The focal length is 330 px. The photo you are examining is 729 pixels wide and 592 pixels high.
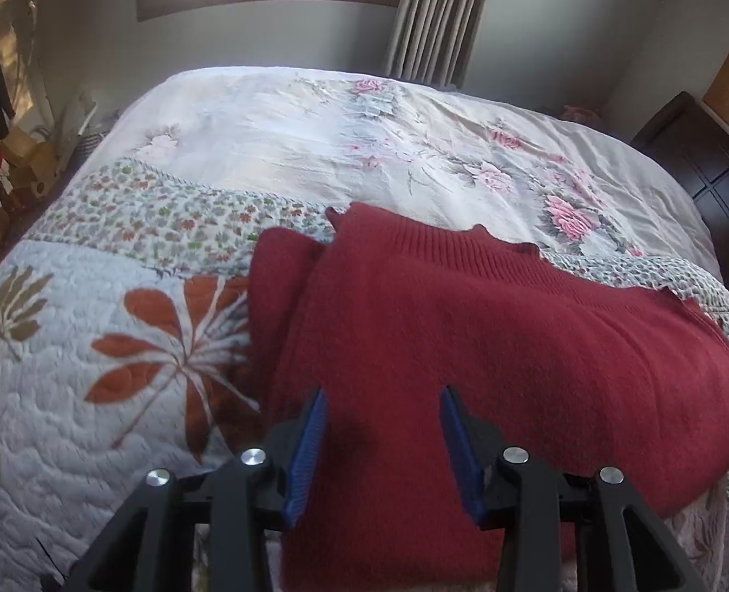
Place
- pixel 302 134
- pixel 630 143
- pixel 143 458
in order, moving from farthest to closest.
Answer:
pixel 630 143
pixel 302 134
pixel 143 458

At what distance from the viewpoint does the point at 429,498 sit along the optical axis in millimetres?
119

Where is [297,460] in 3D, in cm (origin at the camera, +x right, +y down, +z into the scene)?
(-1.8, 4.3, 7.9)

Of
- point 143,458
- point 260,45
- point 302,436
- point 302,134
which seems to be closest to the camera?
point 302,436

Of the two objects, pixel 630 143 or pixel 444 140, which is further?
pixel 630 143

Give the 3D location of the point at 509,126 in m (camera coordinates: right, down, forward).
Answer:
(0.411, -0.498, 0.809)

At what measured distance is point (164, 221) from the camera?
0.269 m

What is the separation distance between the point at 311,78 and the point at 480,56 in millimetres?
950

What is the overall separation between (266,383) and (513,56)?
179.1 centimetres

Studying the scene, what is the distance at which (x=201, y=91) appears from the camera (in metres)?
0.773

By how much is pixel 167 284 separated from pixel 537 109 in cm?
193.0

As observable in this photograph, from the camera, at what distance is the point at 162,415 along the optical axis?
0.468ft

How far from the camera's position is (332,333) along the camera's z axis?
0.164 metres

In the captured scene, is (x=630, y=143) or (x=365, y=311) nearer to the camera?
(x=365, y=311)

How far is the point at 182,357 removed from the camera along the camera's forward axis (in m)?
0.162

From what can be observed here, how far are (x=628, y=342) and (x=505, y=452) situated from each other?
7.86 inches

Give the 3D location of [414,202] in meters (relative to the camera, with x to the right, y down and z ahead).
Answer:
(0.089, -0.171, 0.583)

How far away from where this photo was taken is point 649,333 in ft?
0.714

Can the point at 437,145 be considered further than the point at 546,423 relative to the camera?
Yes

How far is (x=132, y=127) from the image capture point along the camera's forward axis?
2.206 ft

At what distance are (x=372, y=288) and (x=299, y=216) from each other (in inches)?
7.33

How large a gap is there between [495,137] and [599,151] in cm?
39.7

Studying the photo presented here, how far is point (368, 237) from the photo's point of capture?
0.781 feet
